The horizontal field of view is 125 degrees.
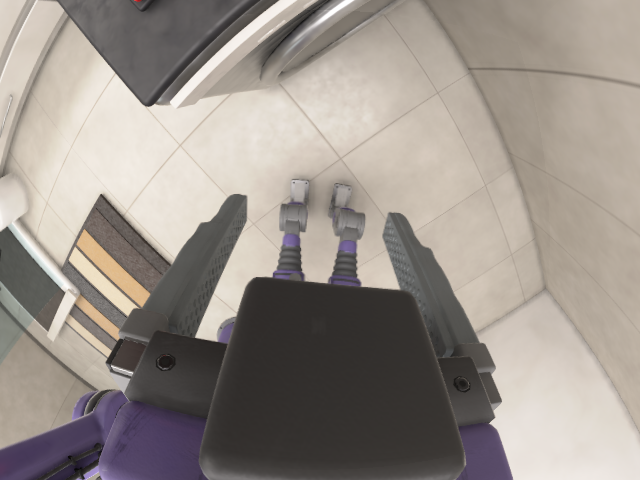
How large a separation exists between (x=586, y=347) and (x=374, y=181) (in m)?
1.718

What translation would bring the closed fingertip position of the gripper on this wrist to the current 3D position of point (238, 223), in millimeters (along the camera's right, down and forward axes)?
(-40, 6, -23)

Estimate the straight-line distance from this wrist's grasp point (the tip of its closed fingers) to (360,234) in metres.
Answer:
0.839

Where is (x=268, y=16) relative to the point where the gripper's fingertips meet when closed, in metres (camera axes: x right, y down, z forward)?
(-0.061, -0.260, 0.114)

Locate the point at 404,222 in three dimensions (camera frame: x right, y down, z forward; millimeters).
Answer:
(46, -10, 154)

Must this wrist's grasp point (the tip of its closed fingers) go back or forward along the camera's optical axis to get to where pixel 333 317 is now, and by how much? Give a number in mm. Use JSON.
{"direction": "back", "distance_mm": 124}

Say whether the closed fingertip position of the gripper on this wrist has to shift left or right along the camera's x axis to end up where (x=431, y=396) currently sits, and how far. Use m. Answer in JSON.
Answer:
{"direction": "right", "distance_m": 0.016}

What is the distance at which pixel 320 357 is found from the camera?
0.121 ft

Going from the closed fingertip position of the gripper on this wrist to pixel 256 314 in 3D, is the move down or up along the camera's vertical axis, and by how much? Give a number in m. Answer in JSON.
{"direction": "down", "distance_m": 0.025}

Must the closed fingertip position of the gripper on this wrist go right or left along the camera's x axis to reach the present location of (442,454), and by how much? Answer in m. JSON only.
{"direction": "right", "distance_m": 0.016}

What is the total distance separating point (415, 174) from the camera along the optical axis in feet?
4.373

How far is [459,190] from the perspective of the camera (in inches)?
53.83

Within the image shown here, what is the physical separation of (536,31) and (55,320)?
11.692ft

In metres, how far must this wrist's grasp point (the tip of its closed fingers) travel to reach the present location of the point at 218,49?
0.320

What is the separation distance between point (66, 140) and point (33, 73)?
1.711ft

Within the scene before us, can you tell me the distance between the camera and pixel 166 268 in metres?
1.600

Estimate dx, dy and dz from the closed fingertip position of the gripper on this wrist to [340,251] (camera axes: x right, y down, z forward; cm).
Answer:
(6.9, 5.2, 79.0)

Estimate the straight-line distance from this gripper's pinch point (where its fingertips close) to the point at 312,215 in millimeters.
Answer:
1287

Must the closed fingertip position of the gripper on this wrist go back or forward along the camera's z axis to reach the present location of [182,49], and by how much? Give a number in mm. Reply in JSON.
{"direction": "forward", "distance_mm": 117}

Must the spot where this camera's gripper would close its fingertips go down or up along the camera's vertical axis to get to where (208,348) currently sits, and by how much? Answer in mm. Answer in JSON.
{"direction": "down", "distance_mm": 38}
